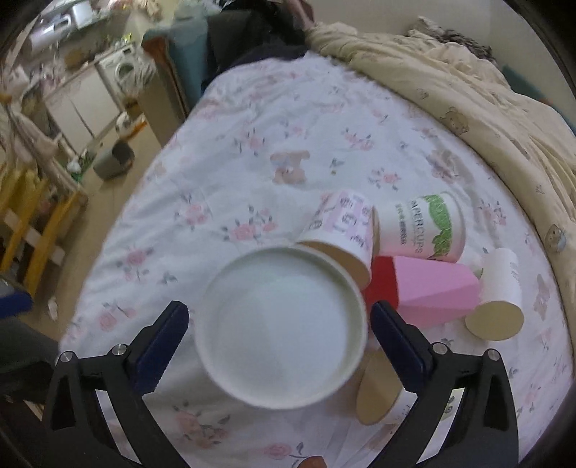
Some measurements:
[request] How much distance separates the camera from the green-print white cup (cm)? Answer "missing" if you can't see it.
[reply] 15.5 centimeters.
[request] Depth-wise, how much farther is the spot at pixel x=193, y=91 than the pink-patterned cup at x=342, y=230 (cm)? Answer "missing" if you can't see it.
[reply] 24.0 centimeters.
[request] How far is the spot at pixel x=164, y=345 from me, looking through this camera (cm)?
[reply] 8.2 centimeters.
